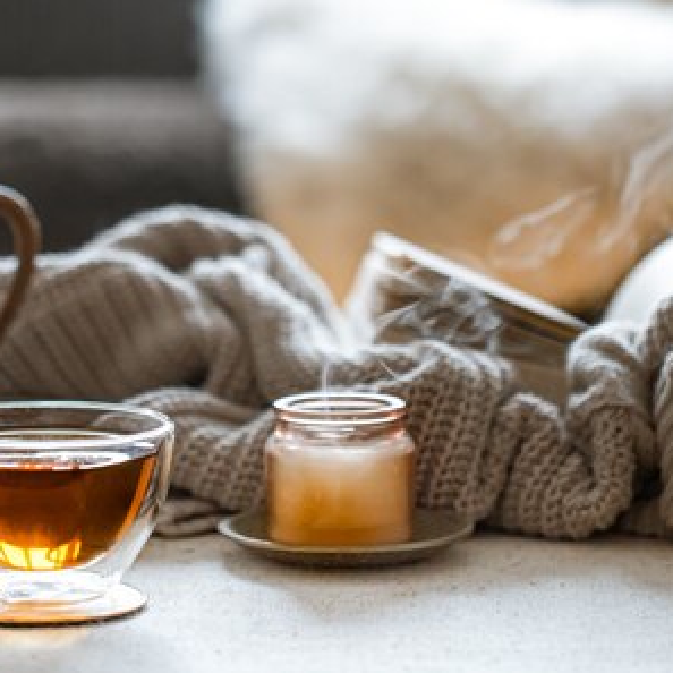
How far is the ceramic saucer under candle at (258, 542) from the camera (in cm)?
135.2
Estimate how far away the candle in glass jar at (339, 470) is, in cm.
135.3
